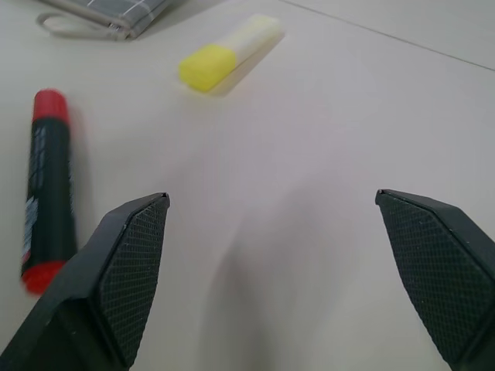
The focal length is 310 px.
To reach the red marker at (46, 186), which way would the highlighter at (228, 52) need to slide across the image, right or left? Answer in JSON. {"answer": "left"}
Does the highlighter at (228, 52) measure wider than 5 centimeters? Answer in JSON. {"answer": false}
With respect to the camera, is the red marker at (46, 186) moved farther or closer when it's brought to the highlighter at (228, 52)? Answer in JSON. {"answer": "farther"}
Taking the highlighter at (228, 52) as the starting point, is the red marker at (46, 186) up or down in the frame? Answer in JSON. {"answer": "down"}
